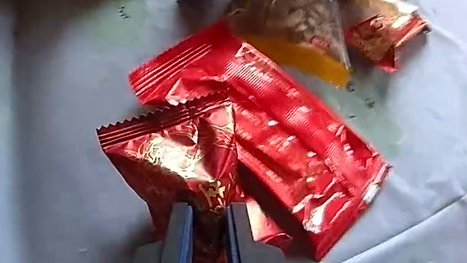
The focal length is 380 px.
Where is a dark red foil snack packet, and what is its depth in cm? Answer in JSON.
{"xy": [300, 150], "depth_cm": 15.7}
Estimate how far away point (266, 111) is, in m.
0.164
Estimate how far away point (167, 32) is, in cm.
19.9
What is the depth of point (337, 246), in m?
0.151
